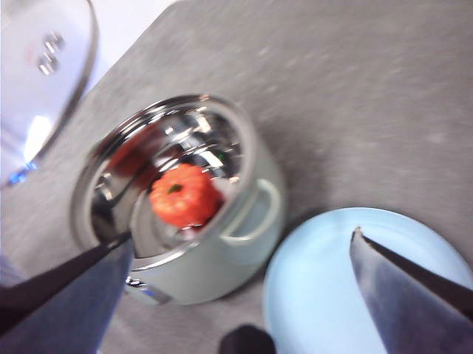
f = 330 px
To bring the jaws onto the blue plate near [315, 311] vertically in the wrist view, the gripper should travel 19.2 centimeters down.
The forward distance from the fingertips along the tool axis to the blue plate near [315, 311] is 16.5 centimeters.
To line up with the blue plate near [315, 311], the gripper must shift right.
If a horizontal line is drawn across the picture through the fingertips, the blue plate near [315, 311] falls below it.
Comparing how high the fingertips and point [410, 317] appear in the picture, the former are higher.
